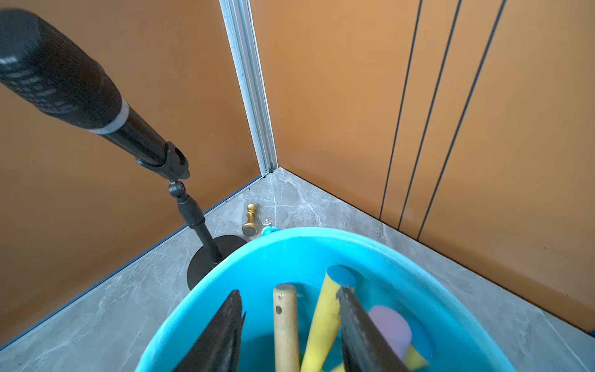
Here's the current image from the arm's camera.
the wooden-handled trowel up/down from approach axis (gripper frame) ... down: 0.100 m
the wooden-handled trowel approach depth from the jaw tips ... 0.052 m
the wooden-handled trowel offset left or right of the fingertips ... left: 0.006 m
